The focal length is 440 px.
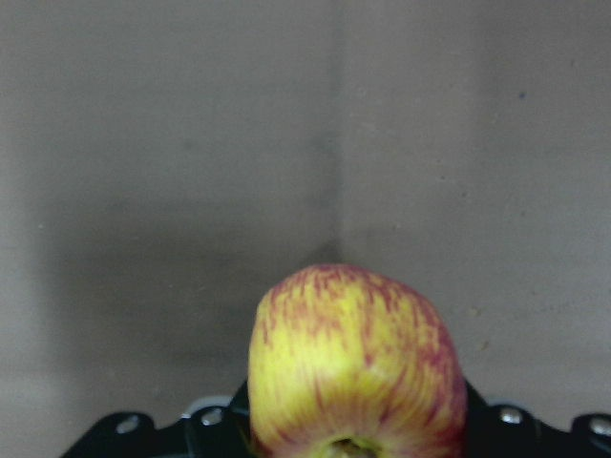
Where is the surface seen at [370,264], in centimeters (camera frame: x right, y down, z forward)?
(2.2, 1.3, 15.9)

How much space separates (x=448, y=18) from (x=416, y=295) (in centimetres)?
9.1

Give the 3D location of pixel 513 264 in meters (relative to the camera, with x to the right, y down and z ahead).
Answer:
(0.074, 0.013, 0.160)

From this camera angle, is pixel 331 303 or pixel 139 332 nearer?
pixel 331 303

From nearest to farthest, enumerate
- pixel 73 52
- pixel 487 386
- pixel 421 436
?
pixel 421 436, pixel 73 52, pixel 487 386

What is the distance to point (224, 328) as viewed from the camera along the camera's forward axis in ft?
0.532

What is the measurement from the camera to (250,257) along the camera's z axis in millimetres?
158

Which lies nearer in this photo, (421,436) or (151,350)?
(421,436)

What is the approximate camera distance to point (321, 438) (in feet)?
0.345

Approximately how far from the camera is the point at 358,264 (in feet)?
0.521

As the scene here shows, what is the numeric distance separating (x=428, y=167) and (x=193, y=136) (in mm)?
81

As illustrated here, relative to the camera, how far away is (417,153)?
0.501 feet

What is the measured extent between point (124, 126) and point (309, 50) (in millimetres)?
67

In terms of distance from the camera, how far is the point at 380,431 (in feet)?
0.345

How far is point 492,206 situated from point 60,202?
0.495ft

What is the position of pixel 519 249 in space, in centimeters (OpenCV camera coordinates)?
(7.6, 0.8, 15.9)

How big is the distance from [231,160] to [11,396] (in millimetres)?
123

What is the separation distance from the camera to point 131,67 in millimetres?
146

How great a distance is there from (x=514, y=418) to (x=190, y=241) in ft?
0.373

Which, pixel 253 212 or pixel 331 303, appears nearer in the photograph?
pixel 331 303

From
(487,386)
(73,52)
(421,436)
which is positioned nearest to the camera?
(421,436)

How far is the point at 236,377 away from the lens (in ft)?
0.543

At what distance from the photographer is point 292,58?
0.480 feet
